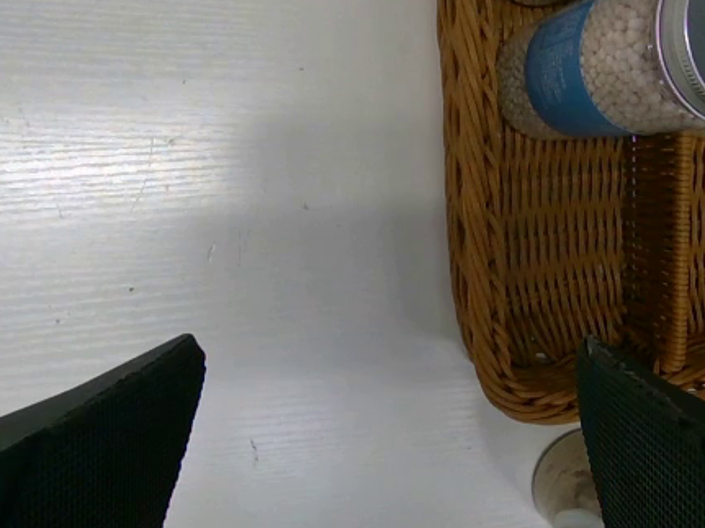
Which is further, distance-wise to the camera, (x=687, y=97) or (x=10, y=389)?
(x=10, y=389)

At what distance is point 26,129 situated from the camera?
29.7 cm

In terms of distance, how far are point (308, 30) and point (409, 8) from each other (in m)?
0.051

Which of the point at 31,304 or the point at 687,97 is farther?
the point at 31,304

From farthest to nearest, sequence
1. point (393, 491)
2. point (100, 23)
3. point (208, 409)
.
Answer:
point (393, 491)
point (208, 409)
point (100, 23)

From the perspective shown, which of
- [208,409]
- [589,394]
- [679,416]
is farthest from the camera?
[208,409]

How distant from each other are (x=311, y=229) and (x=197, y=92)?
83 millimetres

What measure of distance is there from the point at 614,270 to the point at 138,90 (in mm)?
257

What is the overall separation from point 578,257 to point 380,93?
0.446 feet

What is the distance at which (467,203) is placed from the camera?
26.9 cm

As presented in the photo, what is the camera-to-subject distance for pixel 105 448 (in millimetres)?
106

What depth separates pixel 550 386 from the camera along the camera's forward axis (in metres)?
0.296

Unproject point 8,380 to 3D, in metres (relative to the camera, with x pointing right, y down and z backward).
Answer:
(-0.159, 0.054, -0.311)

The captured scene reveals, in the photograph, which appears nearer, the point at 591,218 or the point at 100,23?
the point at 100,23

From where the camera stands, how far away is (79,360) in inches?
12.38

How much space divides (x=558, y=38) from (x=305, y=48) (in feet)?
0.399

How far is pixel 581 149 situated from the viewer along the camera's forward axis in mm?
331

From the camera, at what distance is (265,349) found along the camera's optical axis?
0.327m

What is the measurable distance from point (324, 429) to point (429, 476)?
6.6 centimetres

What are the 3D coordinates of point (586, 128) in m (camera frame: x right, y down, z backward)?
(0.095, -0.055, -0.254)

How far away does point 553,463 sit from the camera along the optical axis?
0.348 meters

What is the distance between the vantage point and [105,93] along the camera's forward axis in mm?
299

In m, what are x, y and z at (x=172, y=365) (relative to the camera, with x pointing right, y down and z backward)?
(-0.036, 0.021, -0.134)
